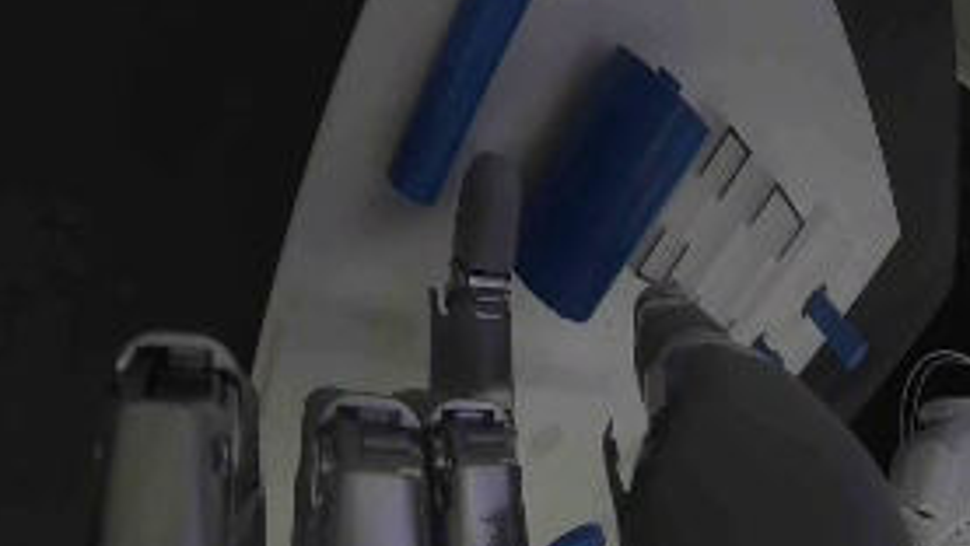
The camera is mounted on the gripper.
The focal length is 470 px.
width of the cylinder in scene: 1.3in
the cylinder z distance from camera: 4.7in
